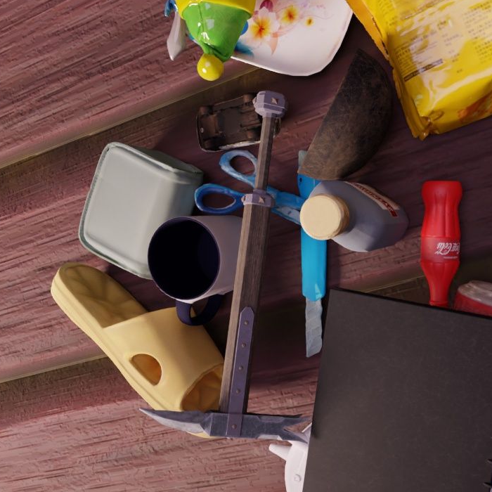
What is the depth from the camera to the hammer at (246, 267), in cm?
58.0
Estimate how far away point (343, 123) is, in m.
0.551
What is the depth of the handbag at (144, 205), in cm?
68.1
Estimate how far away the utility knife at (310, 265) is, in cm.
64.9
